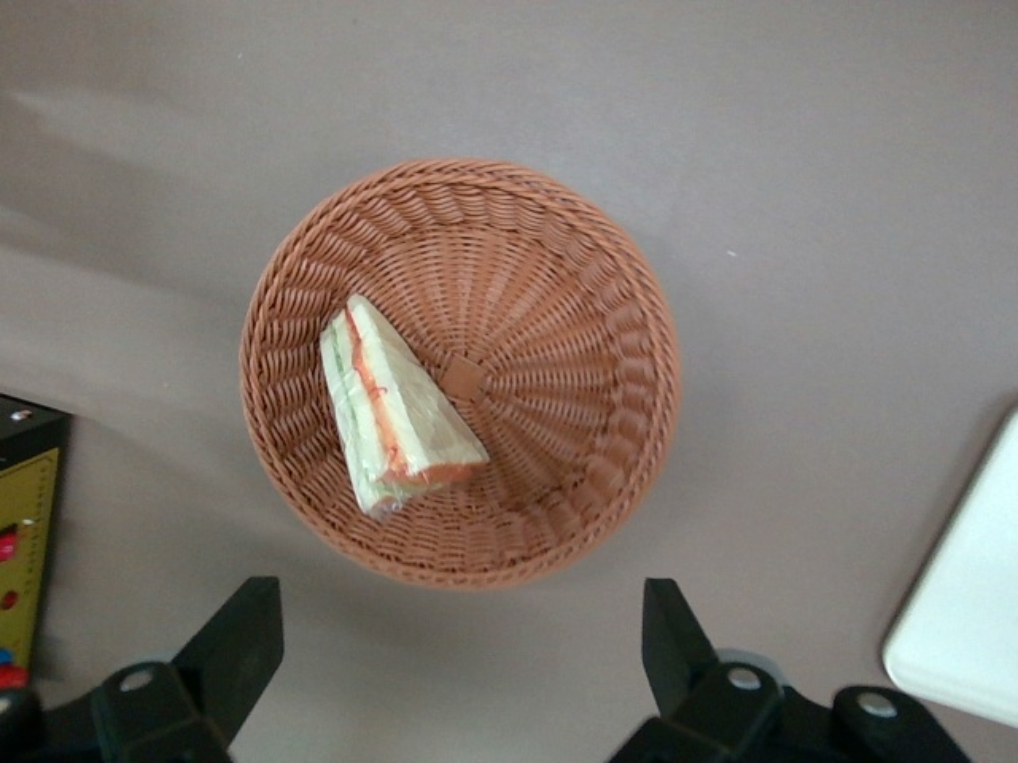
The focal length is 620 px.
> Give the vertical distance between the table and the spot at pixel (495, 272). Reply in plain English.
It's 0.6 inches up.
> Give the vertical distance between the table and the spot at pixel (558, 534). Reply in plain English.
It's 1.7 inches up.
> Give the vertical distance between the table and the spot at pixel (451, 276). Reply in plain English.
Its height is 0.6 inches.
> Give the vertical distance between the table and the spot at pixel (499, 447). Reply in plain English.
It's 0.6 inches up.
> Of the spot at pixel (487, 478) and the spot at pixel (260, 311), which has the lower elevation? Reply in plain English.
The spot at pixel (487, 478) is lower.
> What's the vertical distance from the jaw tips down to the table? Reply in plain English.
The tips are 12.0 inches up.
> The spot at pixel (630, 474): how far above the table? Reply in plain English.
It's 2.1 inches up.
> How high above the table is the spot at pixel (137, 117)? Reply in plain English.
Its height is 0.0 inches.
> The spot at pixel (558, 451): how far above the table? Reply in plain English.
Its height is 0.6 inches.
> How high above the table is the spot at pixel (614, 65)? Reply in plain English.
Its height is 0.0 inches.
